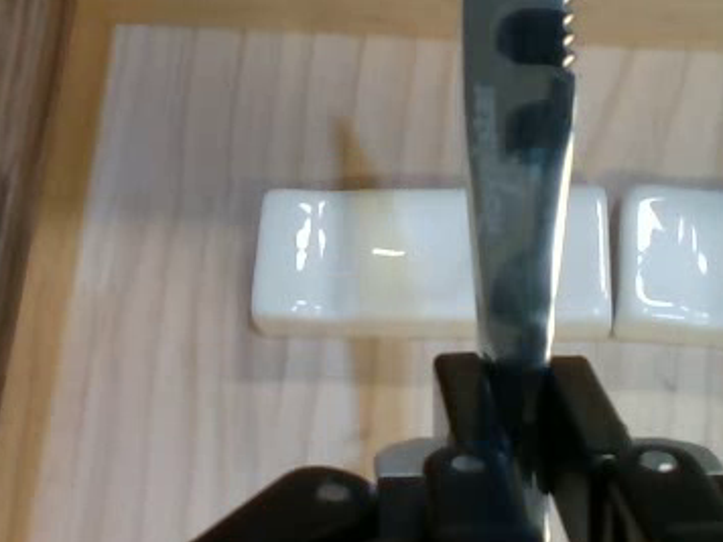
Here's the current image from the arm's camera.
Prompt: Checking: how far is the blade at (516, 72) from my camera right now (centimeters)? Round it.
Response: Around 15 centimeters

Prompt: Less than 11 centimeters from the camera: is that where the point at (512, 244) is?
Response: No

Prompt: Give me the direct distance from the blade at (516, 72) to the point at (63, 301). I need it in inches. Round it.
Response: Around 11 inches

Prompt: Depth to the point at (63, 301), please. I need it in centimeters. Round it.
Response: Around 39 centimeters

